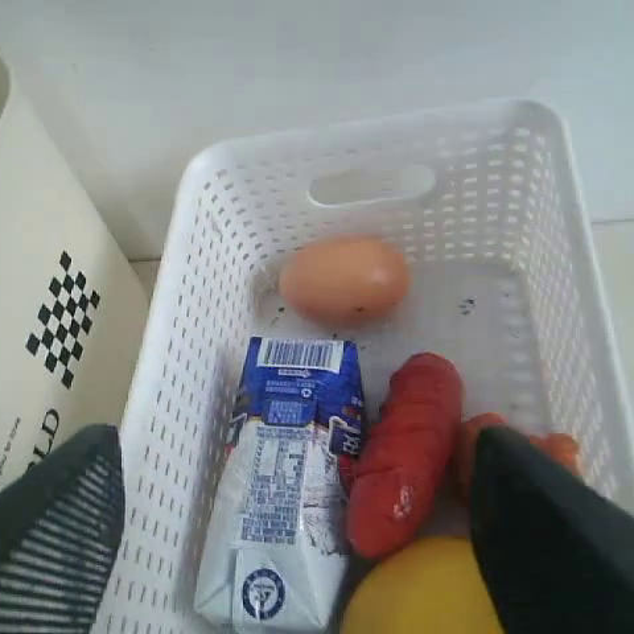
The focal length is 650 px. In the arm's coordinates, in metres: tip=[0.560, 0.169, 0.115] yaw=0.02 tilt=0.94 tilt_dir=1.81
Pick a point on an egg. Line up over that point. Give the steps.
Egg: pixel (344, 278)
Where the gripper would land: (383, 564)
Error right in the image ≈ -0.012 m
Error up in the image ≈ 0.117 m
Image right, in the arm's axes = (cos(yaw), sin(yaw)) = (cos(0.02), sin(0.02)) = (1.000, 0.020)
Image up, in the arm's axes = (-sin(yaw), cos(yaw)) = (-0.020, 1.000)
Move = error right × image right + error up × image up = -0.012 × (1.000, 0.020) + 0.117 × (-0.020, 1.000) = (-0.014, 0.117) m
Target = tip + move = (0.560, 0.169) + (-0.014, 0.117) = (0.546, 0.286) m
Distance to move = √((-0.014)² + 0.117²) = 0.118 m
Lined up to begin with (within 0.02 m)? 0.118 ≥ 0.02, so no
